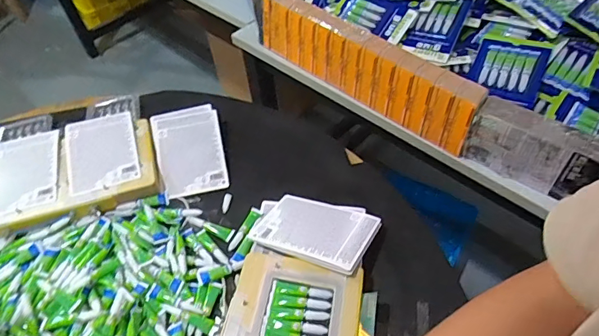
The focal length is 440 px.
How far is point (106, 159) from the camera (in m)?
0.769
